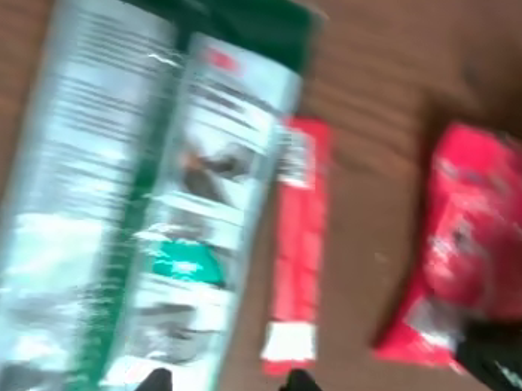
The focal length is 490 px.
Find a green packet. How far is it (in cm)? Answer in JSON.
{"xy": [165, 89], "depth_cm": 25.6}
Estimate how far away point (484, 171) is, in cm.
29.2
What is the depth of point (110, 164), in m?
0.253
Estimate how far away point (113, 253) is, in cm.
26.0
